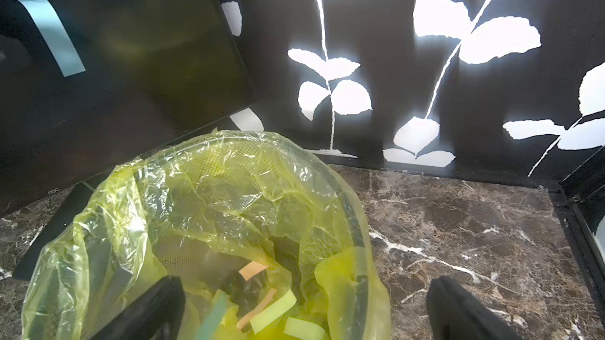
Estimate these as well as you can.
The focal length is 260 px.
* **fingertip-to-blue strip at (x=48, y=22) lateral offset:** left by 9.5 inches
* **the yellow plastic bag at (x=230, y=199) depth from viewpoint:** 12.4 inches
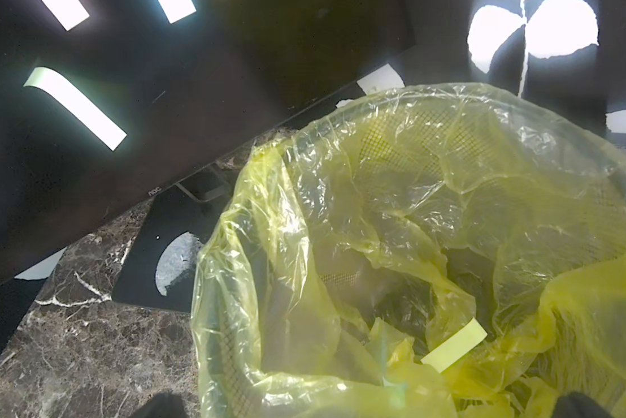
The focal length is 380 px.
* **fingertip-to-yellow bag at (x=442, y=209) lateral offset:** right by 2.6 inches
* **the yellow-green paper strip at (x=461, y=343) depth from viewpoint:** 14.8 inches
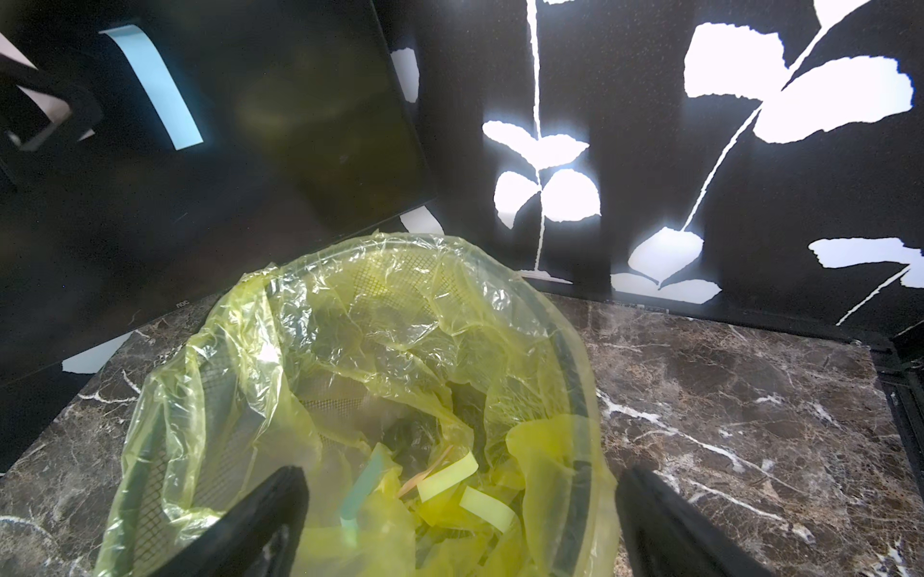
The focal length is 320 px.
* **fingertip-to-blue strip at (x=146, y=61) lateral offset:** left by 8.3 inches
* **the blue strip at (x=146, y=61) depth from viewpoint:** 8.5 inches
